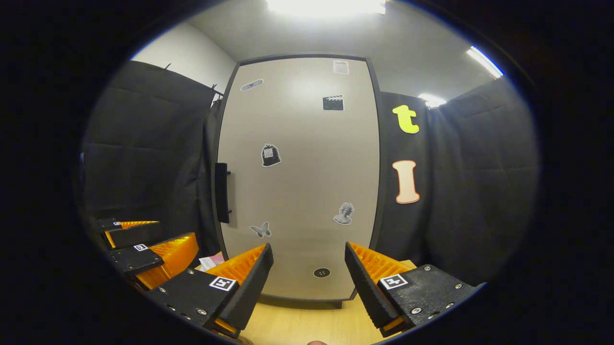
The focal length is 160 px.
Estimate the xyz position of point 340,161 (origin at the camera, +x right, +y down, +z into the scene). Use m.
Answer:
(0.067, -0.033, 0.305)

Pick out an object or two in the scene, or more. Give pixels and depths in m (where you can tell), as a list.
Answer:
- cabinet door (297, 177): 0.313 m
- pale wooden tabletop (307, 316)

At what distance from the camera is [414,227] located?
755 millimetres

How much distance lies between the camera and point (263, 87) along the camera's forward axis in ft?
1.037

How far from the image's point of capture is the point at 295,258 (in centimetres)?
31.7

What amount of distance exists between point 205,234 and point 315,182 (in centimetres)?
114.1

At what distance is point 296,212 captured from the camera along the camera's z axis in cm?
31.5

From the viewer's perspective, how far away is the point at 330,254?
311 mm

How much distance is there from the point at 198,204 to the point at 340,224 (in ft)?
3.559

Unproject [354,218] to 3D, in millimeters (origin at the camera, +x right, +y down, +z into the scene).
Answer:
(98, 102, 304)

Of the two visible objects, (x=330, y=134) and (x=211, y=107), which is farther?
(x=211, y=107)

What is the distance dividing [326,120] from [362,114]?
3.27 inches

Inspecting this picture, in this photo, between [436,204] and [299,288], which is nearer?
[299,288]

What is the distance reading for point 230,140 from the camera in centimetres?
32.3

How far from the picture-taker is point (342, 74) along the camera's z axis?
0.300 metres

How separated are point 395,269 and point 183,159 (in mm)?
1209

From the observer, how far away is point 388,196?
87.3 centimetres
